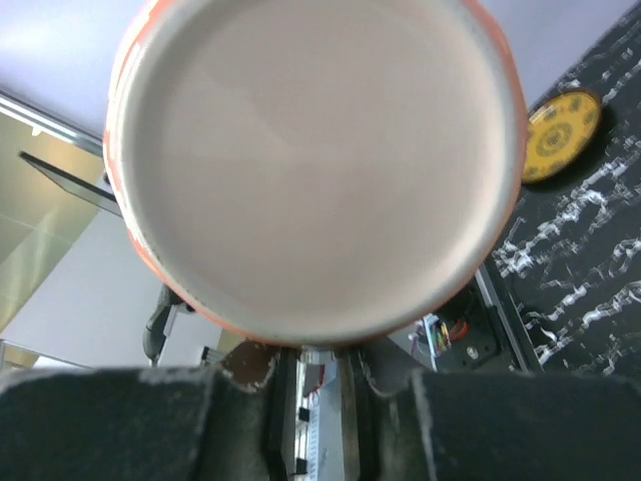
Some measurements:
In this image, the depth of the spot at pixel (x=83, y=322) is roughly seventy-four inches.
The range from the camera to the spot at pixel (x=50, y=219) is ninety-seven inches.
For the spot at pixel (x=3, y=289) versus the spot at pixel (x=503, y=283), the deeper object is the spot at pixel (x=3, y=289).
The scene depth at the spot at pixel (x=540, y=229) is twenty-one inches.
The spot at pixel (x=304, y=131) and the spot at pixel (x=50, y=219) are one hundred seventeen inches apart.
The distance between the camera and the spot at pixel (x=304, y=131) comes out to three inches.
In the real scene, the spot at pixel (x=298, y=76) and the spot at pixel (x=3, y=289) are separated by one hundred fourteen inches, point to point.
